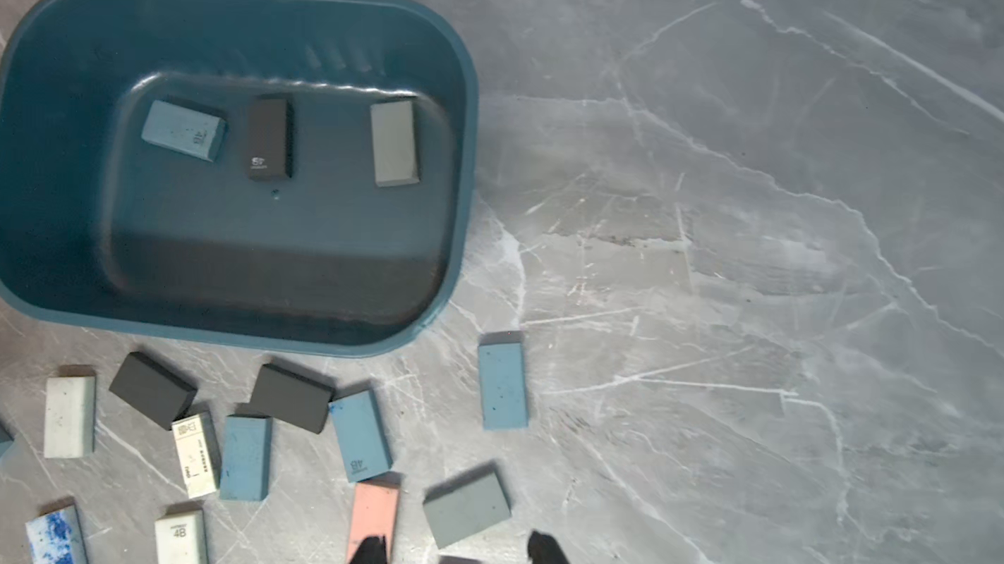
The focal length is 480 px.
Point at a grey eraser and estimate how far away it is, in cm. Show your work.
Location: (394, 144)
Edges: (391, 102), (397, 185)
Apparent span = sqrt((397 - 391)^2 + (185 - 102)^2) = 83 px
Real span: about 4.7 cm
Distance = focal length * real span / apparent span = 480 * 4.7 / 83 = 27.2 cm
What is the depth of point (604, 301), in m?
0.28
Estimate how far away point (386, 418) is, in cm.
28.0
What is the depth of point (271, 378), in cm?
27.6
